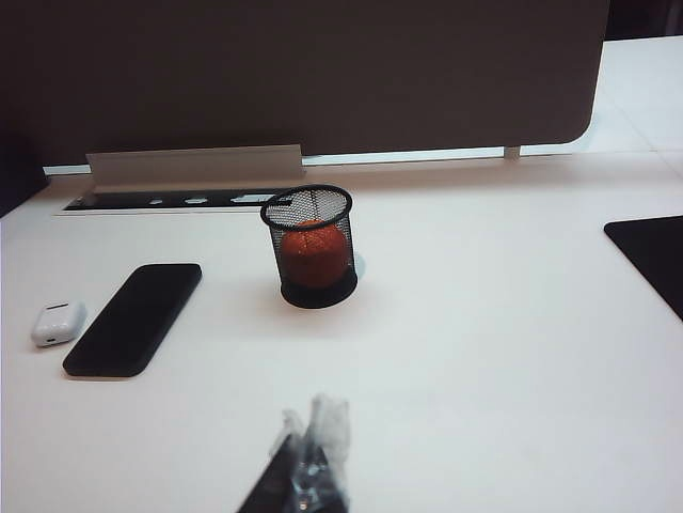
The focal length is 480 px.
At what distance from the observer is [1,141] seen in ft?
2.77

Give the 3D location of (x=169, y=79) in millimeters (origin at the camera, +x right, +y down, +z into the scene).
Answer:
(-273, -268, 745)

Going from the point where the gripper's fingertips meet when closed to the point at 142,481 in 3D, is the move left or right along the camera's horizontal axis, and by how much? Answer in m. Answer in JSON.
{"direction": "left", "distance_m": 0.139}

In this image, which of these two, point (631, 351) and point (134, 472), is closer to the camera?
point (134, 472)

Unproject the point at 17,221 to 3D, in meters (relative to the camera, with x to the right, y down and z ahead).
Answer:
(-0.516, -0.052, 0.762)

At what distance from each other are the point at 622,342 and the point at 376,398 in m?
0.21

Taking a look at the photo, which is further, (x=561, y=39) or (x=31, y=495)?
(x=561, y=39)

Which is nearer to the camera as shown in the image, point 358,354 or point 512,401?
point 512,401

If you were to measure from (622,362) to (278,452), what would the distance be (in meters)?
0.28

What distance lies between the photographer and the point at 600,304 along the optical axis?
457 mm

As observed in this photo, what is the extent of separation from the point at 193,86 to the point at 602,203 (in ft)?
1.98

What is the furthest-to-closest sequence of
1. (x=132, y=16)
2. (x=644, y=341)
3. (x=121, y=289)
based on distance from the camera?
(x=132, y=16) → (x=121, y=289) → (x=644, y=341)

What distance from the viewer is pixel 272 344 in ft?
1.51

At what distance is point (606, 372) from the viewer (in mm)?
389

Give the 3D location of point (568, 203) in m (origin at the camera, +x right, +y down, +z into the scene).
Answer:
(0.282, -0.066, 0.623)

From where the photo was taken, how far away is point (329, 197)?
0.51 metres

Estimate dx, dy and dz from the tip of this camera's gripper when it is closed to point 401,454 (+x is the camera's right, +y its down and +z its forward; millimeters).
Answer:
(47, 105, 251)

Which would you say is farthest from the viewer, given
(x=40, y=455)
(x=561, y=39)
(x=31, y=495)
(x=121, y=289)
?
(x=561, y=39)

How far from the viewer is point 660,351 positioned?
401mm

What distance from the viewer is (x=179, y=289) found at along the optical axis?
53.6cm

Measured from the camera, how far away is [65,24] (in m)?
0.71

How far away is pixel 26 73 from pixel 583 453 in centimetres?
90.5

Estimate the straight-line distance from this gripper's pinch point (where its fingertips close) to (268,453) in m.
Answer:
0.29

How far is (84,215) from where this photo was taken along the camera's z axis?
29.70 inches

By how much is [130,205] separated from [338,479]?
1.947 feet

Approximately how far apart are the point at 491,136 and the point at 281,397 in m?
0.52

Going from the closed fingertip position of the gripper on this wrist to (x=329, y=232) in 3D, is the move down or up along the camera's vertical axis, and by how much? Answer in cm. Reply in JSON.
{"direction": "up", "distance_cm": 5.9}
